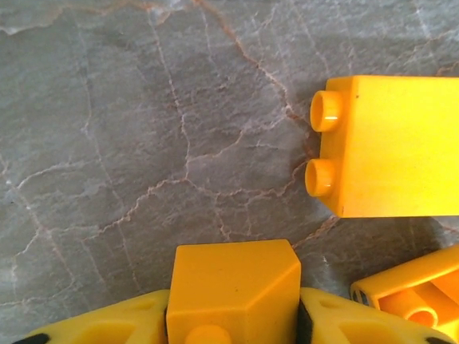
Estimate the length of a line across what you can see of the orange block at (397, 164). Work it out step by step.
True size ~ 3.1 cm
Opposite edges: (397, 77), (397, 216)
Apparent size = 216 - 77 = 139 px
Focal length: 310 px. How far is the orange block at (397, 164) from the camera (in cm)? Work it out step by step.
Depth = focal length * true size / apparent size = 310 * 3.1 / 139 = 6.9 cm
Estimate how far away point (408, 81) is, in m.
0.065
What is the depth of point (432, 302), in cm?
8.2
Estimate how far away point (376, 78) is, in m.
0.065
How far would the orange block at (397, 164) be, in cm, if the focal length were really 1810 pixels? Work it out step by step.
Depth = focal length * true size / apparent size = 1810 * 3.1 / 139 = 40.4 cm
